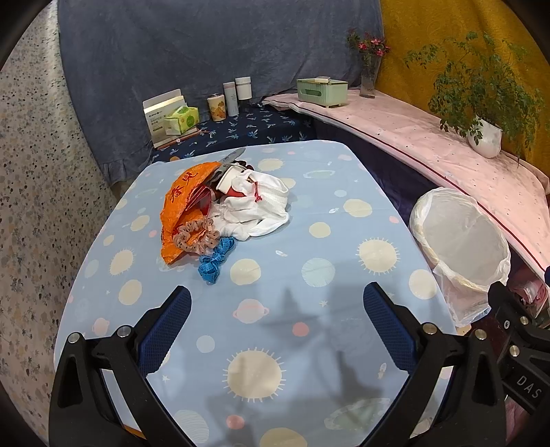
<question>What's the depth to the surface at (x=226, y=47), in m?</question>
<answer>0.751 meters</answer>
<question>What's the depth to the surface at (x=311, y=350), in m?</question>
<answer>0.205 meters</answer>
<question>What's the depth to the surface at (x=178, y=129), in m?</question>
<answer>0.751 meters</answer>
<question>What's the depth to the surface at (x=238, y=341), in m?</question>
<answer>0.219 meters</answer>
